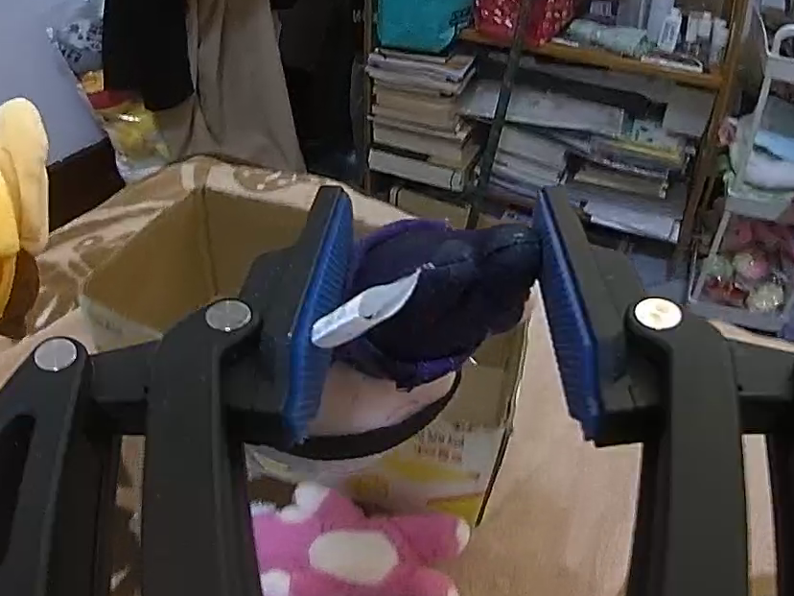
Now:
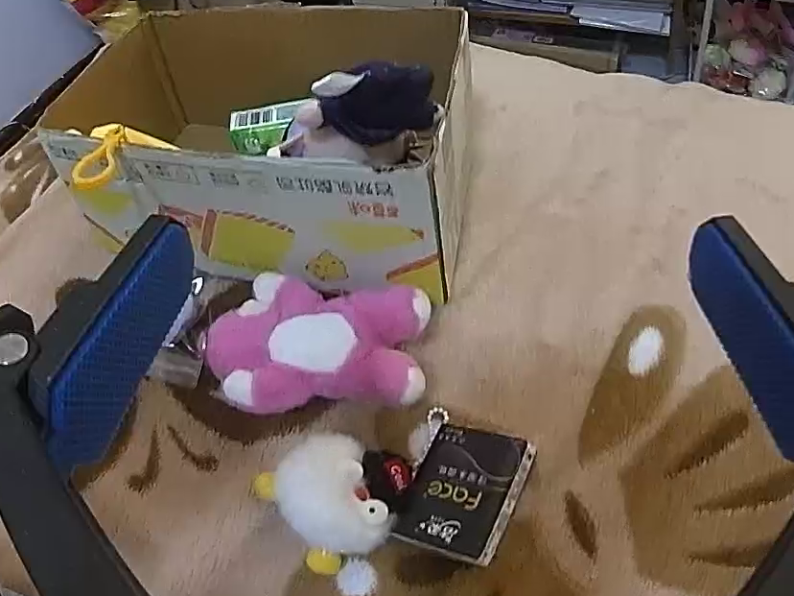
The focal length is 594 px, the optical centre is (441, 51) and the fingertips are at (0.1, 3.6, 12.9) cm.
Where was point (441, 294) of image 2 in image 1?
[476, 518]
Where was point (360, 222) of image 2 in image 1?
[420, 460]
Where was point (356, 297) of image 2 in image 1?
[399, 518]
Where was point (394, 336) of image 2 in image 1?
[435, 558]
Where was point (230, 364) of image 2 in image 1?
[269, 562]
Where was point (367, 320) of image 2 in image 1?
[410, 542]
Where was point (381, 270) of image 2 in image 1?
[423, 494]
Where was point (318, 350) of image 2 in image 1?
[359, 564]
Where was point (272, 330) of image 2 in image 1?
[313, 539]
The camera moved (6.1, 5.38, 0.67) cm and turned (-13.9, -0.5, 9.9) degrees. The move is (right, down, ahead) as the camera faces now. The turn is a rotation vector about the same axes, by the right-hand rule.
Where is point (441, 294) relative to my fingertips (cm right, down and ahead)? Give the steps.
Match in image 1: (476, 518)
Lens distortion: too large to triangulate
Estimated depth ≈ 30.6 cm
Right of the camera ≈ 0.0 cm
Down from the camera ≈ 13.3 cm
Offset = (right, down, depth) − fingertips = (0.0, 13.3, 30.6) − (0.1, 3.6, 12.9) = (-0.1, 9.7, 17.7) cm
Between the fingers? no
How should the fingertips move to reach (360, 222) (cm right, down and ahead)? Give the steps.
Match in image 1: (420, 460)
Lens distortion: too large to triangulate
Estimated depth ≈ 27.7 cm
Right of the camera ≈ -3.9 cm
Down from the camera ≈ 8.3 cm
Offset = (right, down, depth) − fingertips = (-3.9, 8.3, 27.7) − (0.1, 3.6, 12.9) = (-4.0, 4.7, 14.8) cm
Between the fingers? no
